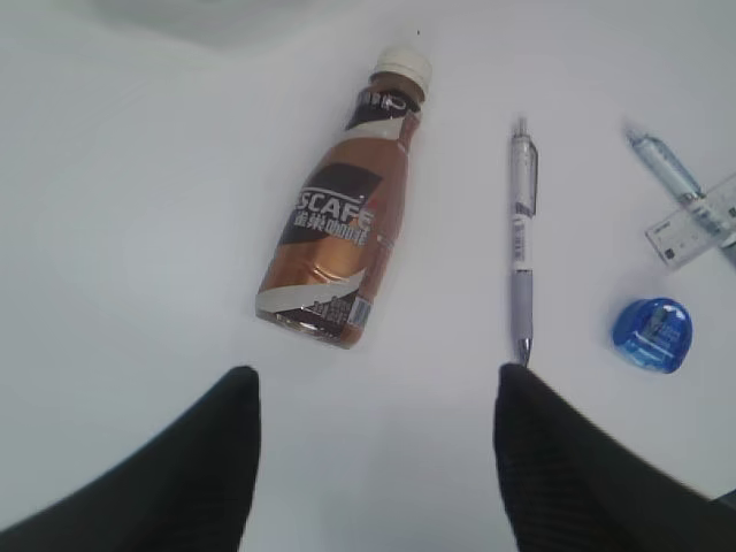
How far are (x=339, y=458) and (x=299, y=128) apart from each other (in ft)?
0.625

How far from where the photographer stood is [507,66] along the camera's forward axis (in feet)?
1.163

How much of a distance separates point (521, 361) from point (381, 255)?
4.28 inches

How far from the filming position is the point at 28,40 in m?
0.331

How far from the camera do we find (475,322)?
0.329 metres

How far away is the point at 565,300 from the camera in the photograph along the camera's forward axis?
335mm

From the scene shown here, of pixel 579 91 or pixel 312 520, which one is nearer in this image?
pixel 312 520

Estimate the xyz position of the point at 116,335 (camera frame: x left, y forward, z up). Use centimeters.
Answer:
(13.7, 31.0, -4.3)

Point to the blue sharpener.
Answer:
[652,334]

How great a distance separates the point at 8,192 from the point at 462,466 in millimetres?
295

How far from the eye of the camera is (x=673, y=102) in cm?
36.0

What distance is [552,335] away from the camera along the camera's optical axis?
33.2 centimetres

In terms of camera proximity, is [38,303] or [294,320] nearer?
[294,320]

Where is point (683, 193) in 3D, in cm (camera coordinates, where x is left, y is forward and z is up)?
(-19.1, 34.6, 3.8)

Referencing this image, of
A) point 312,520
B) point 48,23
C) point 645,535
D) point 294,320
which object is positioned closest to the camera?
point 645,535

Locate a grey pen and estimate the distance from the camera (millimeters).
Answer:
(520, 246), 329 millimeters

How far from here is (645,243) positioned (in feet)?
1.131

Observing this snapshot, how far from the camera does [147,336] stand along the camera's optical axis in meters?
0.312

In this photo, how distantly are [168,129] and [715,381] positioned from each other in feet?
1.159
